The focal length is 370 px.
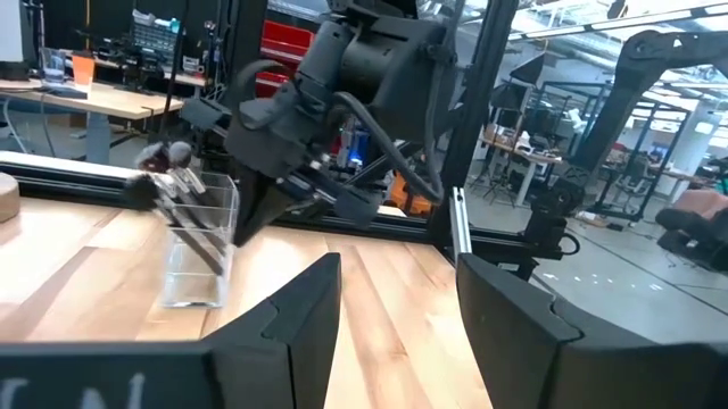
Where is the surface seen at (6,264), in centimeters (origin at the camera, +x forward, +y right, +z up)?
(33.5, -33.1, -5.2)

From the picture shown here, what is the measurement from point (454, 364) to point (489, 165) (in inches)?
184.01

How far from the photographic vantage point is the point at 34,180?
47.8cm

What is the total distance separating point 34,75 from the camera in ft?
5.18

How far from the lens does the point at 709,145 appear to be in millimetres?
3889

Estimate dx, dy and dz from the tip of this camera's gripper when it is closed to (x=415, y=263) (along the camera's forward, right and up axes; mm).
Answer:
(443, 63, -64)

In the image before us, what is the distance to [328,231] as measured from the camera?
1.911 ft

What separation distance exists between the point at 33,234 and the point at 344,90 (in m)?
0.38

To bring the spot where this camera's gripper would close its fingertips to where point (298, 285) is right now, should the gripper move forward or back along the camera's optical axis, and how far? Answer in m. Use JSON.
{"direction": "back", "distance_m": 0.028}

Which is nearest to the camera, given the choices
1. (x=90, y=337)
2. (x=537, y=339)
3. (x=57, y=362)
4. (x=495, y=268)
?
(x=57, y=362)

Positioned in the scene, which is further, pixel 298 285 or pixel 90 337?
pixel 90 337

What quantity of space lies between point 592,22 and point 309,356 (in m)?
5.18

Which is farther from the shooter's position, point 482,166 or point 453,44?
point 482,166

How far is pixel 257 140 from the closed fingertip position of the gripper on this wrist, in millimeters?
173

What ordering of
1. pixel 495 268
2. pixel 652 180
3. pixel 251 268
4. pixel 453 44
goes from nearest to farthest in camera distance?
pixel 495 268 → pixel 453 44 → pixel 251 268 → pixel 652 180

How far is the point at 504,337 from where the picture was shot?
7.7cm

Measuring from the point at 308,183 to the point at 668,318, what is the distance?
11.085 ft

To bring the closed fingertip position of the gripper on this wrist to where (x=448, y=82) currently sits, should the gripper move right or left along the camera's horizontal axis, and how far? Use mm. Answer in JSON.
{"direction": "right", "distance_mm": 47}

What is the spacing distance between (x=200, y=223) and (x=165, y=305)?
0.08m

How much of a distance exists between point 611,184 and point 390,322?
4.89m

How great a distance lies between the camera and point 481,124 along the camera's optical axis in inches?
22.66

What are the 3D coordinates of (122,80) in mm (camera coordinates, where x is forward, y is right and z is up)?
(2093, -1405, 732)

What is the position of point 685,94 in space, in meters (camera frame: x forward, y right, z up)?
(3.951, 3.451, 1.223)

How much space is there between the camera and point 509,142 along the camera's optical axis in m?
4.56

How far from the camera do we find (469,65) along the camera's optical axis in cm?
55.0

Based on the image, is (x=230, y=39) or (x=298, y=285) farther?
(x=230, y=39)

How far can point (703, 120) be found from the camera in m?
3.89
